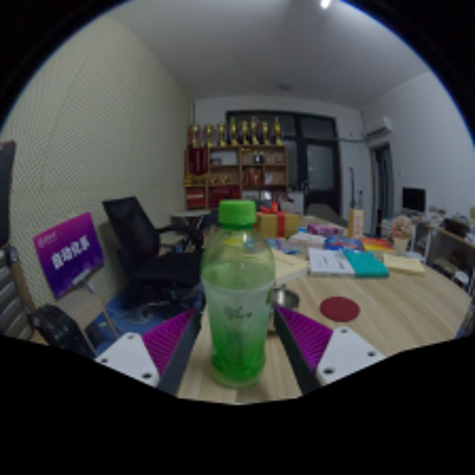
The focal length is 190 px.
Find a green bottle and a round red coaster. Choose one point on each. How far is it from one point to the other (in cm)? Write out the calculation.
Green bottle: at (238, 268), depth ≈ 13.0 cm
Round red coaster: at (338, 308), depth ≈ 31.3 cm
Gap in the image plane ≈ 23.5 cm
Depth gap = 31.3 - 13.0 = 18.3 cm
Total distance = √(gap in the image plane² + depth gap²) = √(23.5² + 18.3²) = 29.8 cm
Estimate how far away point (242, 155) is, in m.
3.041
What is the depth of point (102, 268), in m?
1.198
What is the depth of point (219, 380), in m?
0.164
